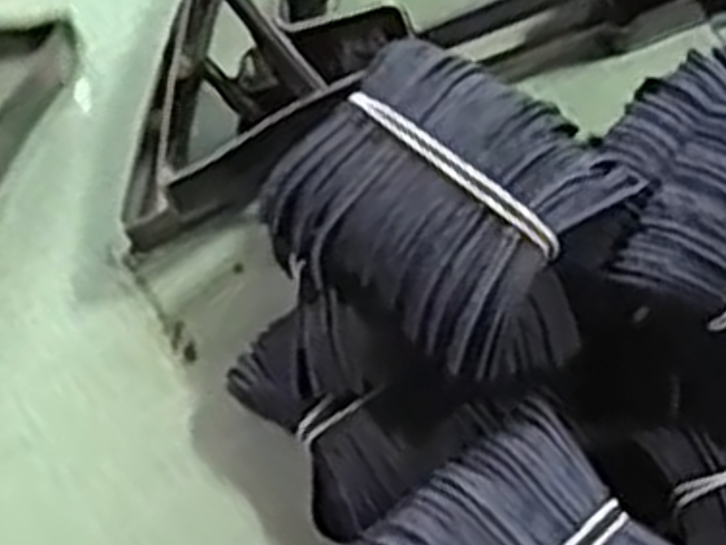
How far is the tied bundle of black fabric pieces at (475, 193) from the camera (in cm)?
42.8
